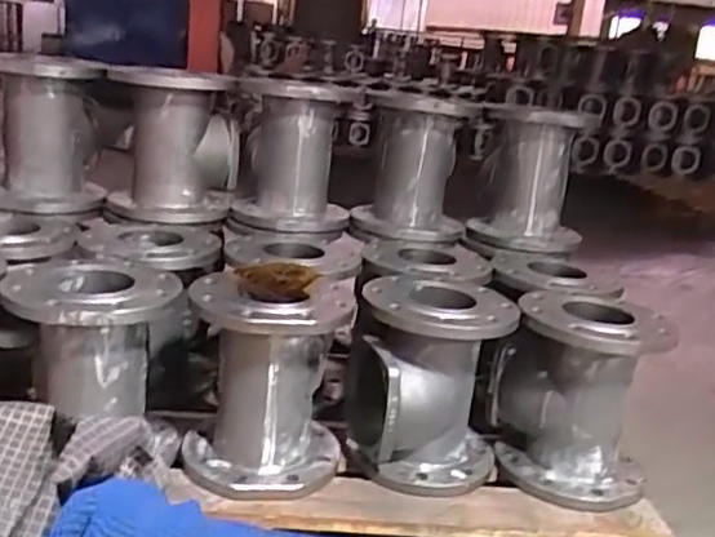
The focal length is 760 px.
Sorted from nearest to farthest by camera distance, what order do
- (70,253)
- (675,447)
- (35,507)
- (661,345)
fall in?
(35,507)
(661,345)
(70,253)
(675,447)

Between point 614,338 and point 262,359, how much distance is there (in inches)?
17.56

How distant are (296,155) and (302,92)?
0.355 feet

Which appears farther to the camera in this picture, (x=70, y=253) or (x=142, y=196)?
(x=142, y=196)

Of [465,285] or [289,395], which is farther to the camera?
[465,285]

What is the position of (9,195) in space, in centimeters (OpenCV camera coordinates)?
(-59.3, -12.4, 130.3)

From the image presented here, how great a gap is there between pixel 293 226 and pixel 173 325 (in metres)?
0.260

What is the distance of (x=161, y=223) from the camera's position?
128.5cm

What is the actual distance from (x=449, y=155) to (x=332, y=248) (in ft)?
0.945

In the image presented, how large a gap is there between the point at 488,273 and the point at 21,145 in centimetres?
79.9

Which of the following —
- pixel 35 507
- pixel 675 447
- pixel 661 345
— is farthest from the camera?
pixel 675 447

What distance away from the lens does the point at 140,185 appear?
1.279 m

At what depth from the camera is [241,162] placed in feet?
4.465

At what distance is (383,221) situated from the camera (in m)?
1.338

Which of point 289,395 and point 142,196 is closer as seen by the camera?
point 289,395

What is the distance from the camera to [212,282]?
104.3cm

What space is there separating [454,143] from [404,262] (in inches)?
11.06

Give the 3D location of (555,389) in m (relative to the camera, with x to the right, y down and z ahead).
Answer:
(0.271, 0.165, 1.048)

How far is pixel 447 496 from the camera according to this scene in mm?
1009

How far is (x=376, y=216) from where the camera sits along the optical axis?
1.373m

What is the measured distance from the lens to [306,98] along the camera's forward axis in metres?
1.277

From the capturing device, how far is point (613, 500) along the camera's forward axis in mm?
1031

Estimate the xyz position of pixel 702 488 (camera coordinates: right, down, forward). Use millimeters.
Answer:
(605, 386, 1341)
